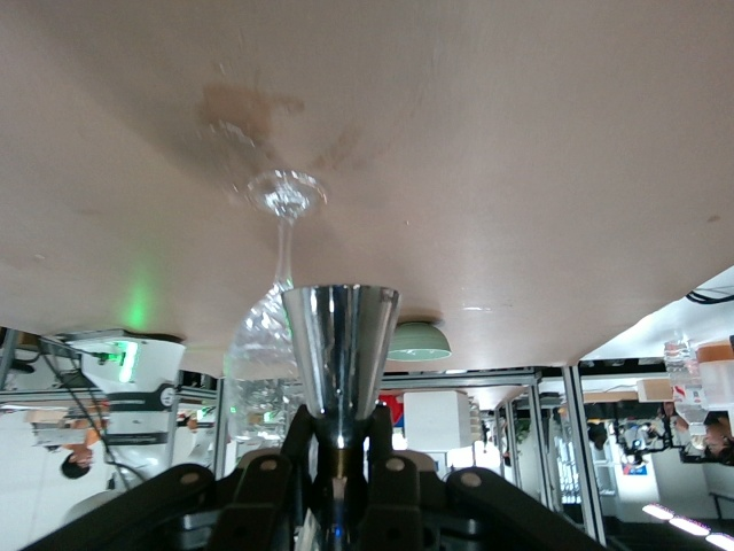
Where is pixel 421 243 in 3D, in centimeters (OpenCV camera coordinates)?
(5.5, -4.0, 48.4)

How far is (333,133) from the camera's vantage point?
0.302m

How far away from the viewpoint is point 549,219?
0.434 meters

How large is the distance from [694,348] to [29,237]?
1434 mm

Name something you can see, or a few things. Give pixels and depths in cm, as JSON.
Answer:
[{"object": "small metal measuring cup", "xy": [340, 344], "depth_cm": 13.5}]

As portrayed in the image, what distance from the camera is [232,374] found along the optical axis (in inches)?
12.87

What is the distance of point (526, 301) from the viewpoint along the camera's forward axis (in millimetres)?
711

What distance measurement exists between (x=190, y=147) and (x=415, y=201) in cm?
18.7

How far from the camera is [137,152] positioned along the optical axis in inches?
12.48

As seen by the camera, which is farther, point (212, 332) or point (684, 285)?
point (212, 332)

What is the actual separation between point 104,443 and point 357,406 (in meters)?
0.912

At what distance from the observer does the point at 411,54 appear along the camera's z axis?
0.239m

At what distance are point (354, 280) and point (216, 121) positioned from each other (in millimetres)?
339

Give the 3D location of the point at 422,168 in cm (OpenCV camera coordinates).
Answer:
(4.0, -8.7, 34.4)

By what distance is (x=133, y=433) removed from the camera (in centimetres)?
84.7

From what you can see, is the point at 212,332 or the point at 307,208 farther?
the point at 212,332

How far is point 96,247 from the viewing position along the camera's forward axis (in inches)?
18.73

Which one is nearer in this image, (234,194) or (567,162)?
(567,162)
